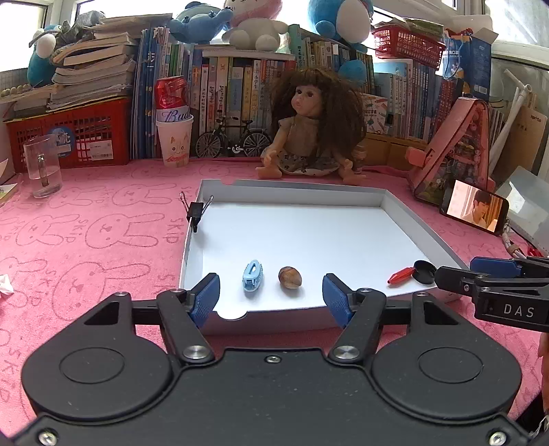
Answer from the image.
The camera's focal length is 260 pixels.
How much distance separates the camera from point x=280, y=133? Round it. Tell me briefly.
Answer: It's 49 cm away.
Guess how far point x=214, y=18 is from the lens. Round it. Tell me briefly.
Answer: I'd say 43 cm.
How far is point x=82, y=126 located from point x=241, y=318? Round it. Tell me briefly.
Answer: About 54 cm, straight-line.
